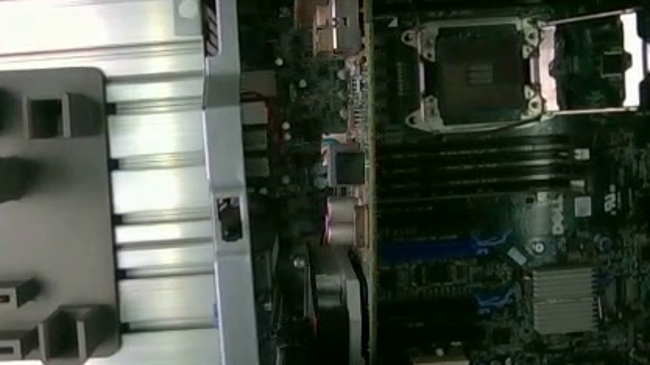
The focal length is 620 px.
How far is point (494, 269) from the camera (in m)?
0.423
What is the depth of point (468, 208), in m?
0.420
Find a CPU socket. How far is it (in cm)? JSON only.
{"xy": [476, 80], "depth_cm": 41.3}
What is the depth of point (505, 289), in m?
0.423
